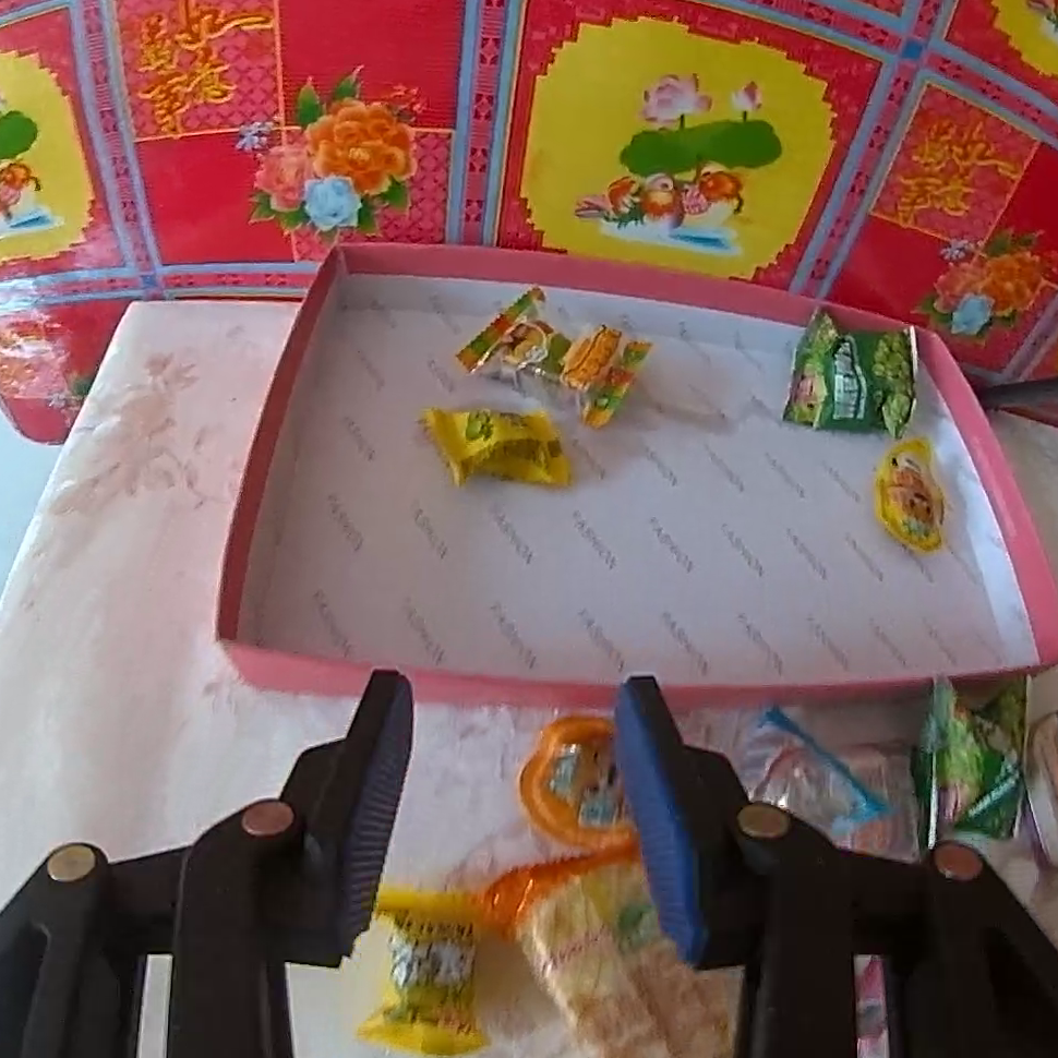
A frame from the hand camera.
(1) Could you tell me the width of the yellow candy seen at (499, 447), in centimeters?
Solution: 2.2 cm
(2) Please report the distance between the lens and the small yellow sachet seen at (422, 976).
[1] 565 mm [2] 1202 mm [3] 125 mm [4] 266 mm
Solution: 3
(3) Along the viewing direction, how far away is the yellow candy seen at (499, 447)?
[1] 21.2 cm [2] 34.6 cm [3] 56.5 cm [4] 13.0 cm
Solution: 1
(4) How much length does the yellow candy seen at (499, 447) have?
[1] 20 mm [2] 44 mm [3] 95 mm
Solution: 2
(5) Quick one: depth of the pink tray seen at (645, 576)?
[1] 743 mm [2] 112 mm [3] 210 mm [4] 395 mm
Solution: 3
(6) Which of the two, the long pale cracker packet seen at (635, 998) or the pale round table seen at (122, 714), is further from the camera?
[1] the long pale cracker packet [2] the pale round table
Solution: 2
